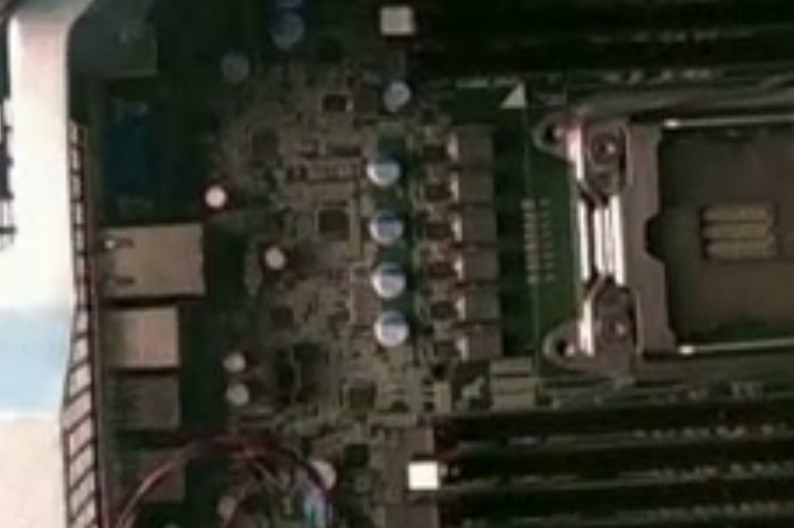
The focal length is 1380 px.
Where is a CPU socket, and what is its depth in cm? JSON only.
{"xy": [739, 232], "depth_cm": 36.0}
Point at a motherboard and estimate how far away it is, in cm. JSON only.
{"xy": [613, 277], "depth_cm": 35.6}
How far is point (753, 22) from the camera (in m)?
0.363
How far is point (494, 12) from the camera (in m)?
0.361
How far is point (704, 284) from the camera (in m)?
0.359
